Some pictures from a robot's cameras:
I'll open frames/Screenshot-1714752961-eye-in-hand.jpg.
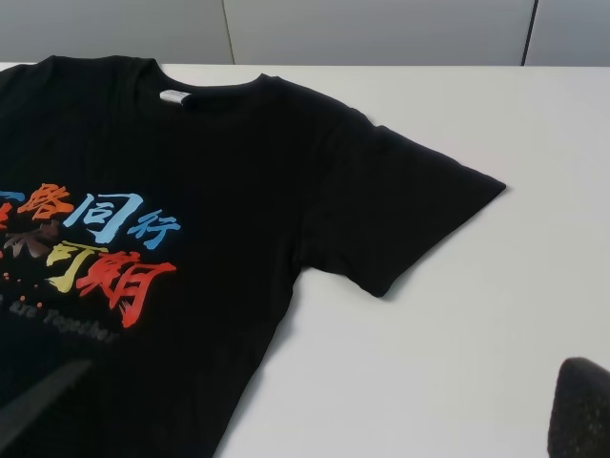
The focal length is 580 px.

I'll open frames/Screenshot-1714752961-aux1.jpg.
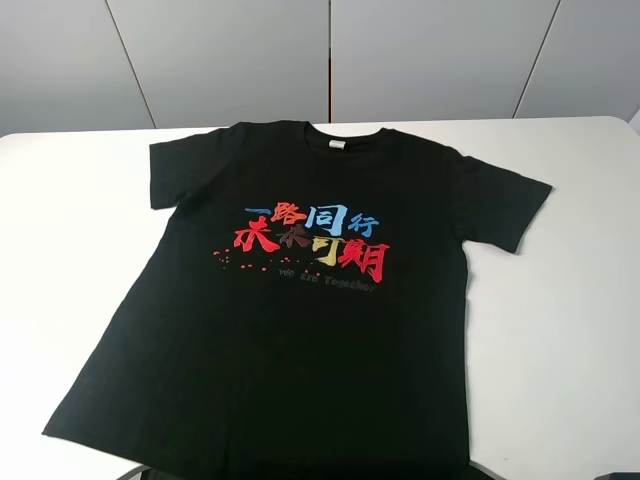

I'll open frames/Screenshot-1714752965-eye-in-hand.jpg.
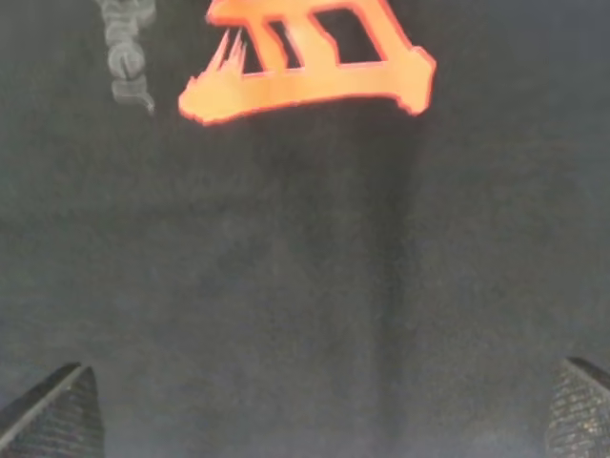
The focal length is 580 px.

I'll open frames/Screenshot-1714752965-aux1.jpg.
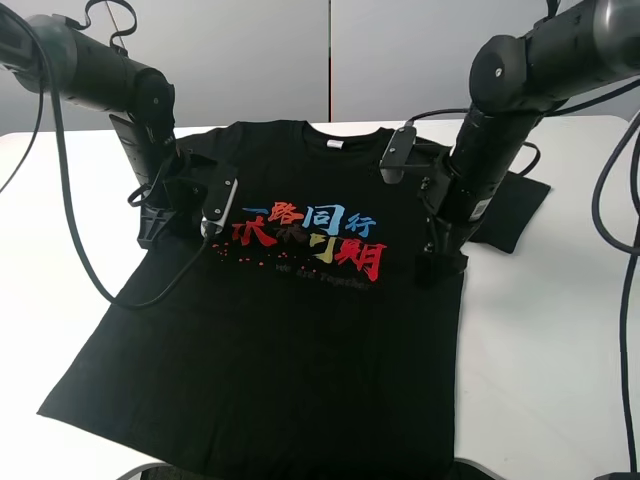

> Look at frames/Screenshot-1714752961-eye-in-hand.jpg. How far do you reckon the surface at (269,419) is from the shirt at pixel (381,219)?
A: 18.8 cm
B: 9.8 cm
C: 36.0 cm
A
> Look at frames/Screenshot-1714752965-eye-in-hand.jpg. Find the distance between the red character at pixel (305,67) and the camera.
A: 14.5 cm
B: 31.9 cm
A
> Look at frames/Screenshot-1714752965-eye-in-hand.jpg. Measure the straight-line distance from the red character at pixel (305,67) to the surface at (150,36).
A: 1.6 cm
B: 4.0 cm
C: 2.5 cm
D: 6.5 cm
B
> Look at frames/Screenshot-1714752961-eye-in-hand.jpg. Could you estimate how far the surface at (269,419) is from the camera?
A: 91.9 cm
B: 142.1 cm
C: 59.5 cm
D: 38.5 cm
D
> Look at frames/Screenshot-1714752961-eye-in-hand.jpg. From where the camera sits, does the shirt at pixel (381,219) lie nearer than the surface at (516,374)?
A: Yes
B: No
B
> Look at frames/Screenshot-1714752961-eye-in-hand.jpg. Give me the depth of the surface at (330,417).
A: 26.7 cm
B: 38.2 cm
B
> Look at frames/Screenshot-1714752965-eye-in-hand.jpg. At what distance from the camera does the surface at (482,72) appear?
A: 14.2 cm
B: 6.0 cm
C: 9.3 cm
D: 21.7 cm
A
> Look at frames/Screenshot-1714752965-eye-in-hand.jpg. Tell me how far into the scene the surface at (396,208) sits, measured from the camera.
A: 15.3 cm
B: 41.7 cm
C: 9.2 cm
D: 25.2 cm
A
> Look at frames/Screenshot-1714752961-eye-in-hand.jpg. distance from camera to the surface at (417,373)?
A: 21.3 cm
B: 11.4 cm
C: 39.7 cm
C
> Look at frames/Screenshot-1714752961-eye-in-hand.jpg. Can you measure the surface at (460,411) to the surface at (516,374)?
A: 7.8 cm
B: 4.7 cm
B
